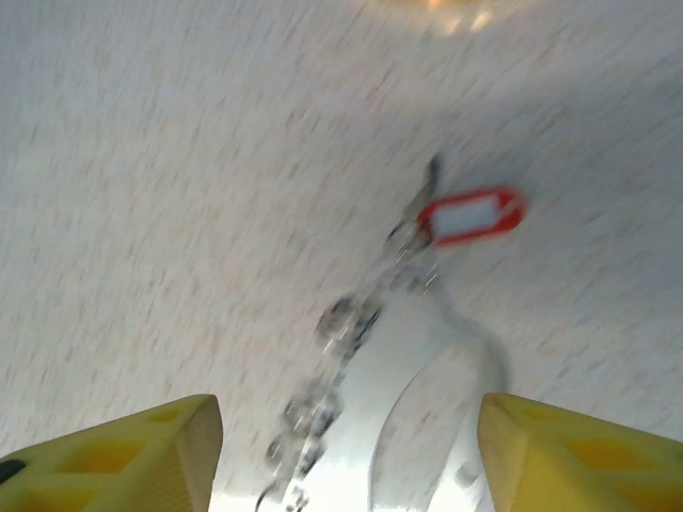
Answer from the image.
For the red-tagged key, the width is 2.4 cm.
Physically, the red-tagged key is about 5.0 cm in length.
